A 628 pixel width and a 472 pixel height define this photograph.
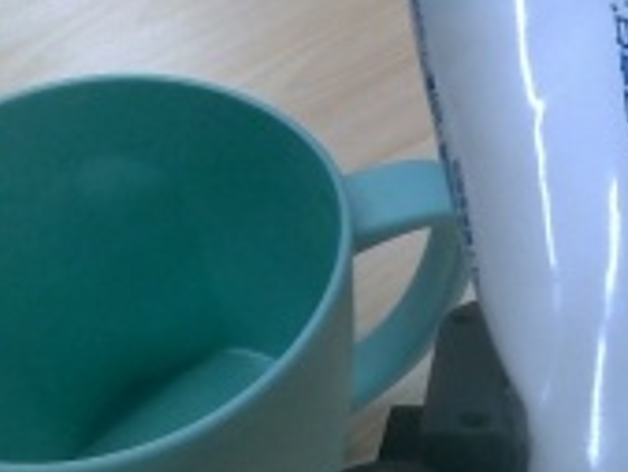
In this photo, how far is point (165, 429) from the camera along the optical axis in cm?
23.4

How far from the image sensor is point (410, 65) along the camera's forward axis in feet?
1.086

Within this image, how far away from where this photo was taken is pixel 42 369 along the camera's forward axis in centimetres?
20.6

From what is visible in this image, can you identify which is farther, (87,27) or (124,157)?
(87,27)

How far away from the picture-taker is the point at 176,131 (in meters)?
0.185

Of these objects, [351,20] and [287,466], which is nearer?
[287,466]

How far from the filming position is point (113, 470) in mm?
135

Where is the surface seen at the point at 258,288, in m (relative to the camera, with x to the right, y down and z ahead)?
(-0.014, 0.014, 0.223)

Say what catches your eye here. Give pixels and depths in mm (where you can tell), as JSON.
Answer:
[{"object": "teal mug", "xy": [87, 328], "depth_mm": 214}, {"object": "white toothpaste tube", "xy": [559, 239]}]

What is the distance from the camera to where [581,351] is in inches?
3.06

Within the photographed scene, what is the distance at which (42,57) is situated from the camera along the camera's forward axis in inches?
13.48

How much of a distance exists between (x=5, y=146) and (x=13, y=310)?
0.037 m

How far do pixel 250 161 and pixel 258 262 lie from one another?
0.036 m

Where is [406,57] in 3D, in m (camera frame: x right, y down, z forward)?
(0.039, -0.072, 0.334)

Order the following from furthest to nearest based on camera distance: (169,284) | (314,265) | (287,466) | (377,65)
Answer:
(377,65), (169,284), (314,265), (287,466)

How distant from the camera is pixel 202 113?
0.180 meters

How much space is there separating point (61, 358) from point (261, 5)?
197 millimetres

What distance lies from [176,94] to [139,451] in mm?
76
